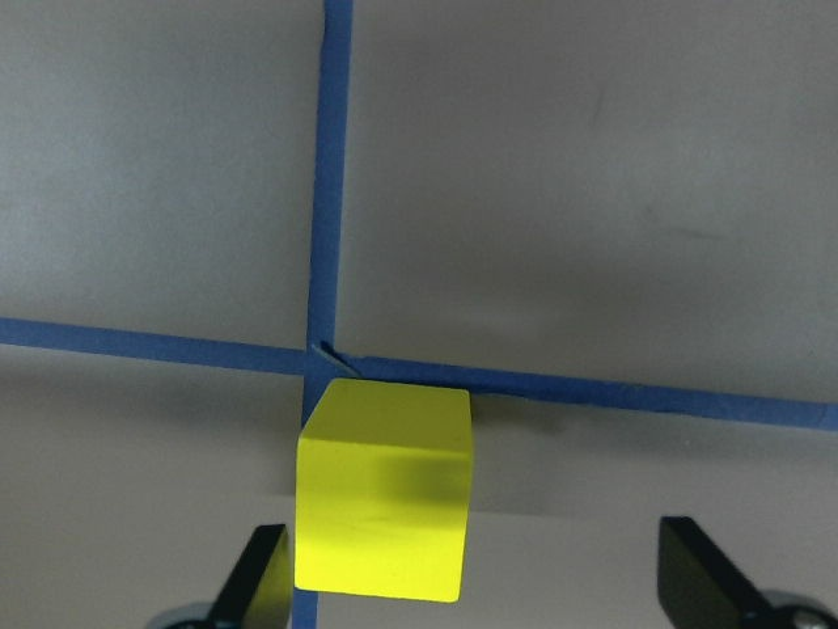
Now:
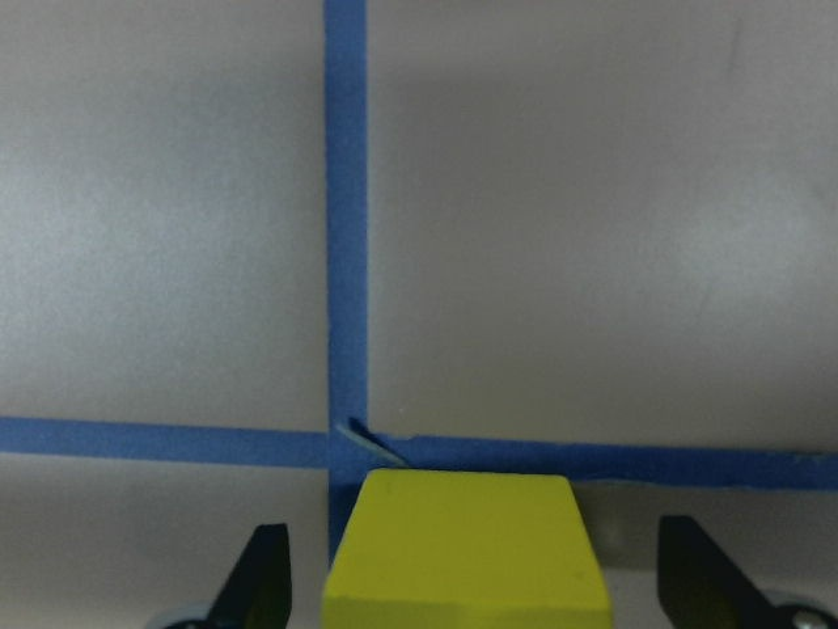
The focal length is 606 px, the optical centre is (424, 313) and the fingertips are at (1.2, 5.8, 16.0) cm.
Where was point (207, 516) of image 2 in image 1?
[216, 403]
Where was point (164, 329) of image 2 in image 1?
[189, 266]
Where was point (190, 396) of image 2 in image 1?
[208, 318]
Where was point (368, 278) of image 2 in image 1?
[340, 244]
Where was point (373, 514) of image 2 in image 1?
[334, 401]
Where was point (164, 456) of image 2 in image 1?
[186, 360]
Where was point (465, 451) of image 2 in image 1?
[400, 369]
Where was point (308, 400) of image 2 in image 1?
[292, 326]
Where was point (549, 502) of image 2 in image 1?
[451, 402]
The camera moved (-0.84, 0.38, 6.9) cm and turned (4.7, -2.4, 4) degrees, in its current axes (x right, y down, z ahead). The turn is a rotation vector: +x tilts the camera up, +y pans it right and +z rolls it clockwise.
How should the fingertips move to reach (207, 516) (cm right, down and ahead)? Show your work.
Same point in image 1: (216, 403)
Lens distortion: small
Without the rotation = (216, 403) rotated by (-4.7, 2.4, -4) degrees = (249, 467)
Shift in y = 467 - 516 = -49 px
Pixels from centre = 467 - 313 = 154 px
Depth = (focal length · move down - pixels from centre · move ahead) / shift = (606 · 0.38 - 154 · 6.9) / (-49) = (230.28 - 1062.6) / (-49) = -832.32 / (-49) = 17.0 cm
Right of the camera = (x - centre x) · depth / focal length = (207 - 424) · 17.0 / 606 = -6.1 cm
Down from the camera = (y - centre y) · depth / focal length = (516 - 313) · 17.0 / 606 = 5.7 cm
Offset = (right, down, depth) - fingertips = (-6.1, 5.7, 17.0) - (1.2, 5.8, 16.0) = (-7.3, -0.1, 1.0) cm
Between the fingers? no
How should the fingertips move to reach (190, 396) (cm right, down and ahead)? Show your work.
Same point in image 1: (208, 318)
Lens distortion: small
Without the rotation = (208, 318) rotated by (-4.7, 2.4, -4) degrees = (238, 381)
Shift in x = 238 - 190 = 48 px
Pixels from centre = 238 - 424 = -186 px
Depth = (focal length · move right - pixels from centre · move ahead) / shift = (606 · (-0.84) - (-186) · 6.9) / 48 = (-509.04 - (-1283.4)) / 48 = 774.36 / 48 = 16.1 cm
Right of the camera = (x - centre x) · depth / focal length = (190 - 424) · 16.1 / 606 = -6.2 cm
Down from the camera = (y - centre y) · depth / focal length = (396 - 313) · 16.1 / 606 = 2.2 cm
Offset = (right, down, depth) - fingertips = (-6.2, 2.2, 16.1) - (1.2, 5.8, 16.0) = (-7.4, -3.6, 0.1) cm
Between the fingers? no
